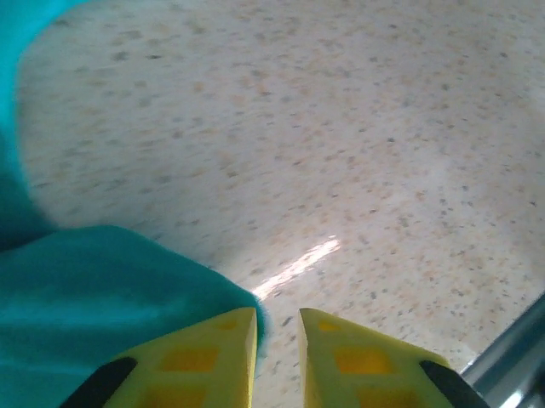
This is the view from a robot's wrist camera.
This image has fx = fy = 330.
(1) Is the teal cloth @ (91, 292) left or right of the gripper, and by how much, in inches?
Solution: Left: 2.5 inches
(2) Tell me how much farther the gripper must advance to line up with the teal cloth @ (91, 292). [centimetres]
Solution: Roughly 1.8 centimetres
